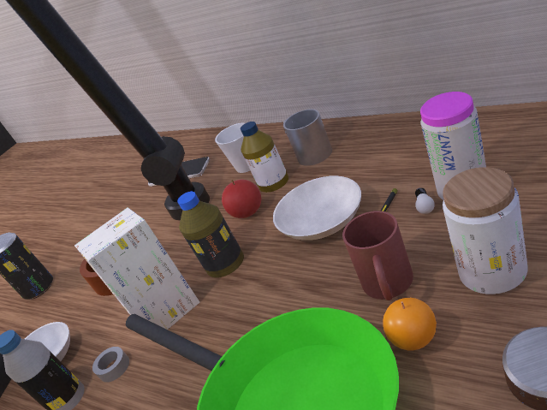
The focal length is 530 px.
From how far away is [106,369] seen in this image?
775mm

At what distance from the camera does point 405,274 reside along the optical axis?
69.4 centimetres

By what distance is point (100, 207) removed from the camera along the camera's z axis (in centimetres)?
124.2

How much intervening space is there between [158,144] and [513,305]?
659 millimetres

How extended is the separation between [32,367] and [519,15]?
0.892 metres

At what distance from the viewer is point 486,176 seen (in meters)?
0.604

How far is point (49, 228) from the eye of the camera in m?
1.257

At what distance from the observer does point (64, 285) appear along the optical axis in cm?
103.5

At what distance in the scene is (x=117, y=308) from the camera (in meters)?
0.913

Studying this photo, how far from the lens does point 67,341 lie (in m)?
0.845

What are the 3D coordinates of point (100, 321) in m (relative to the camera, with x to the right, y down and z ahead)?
(-0.290, 0.196, 0.903)

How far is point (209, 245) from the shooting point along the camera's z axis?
2.743 ft

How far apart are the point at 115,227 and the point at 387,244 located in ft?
1.246

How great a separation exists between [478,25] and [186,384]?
73.3 cm

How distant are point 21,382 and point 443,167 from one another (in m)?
0.650

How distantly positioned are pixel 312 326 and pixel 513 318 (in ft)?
0.795

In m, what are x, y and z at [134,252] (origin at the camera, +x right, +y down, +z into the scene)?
(-0.194, 0.067, 0.755)

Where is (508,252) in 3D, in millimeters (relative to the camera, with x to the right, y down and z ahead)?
(269, 55, 602)
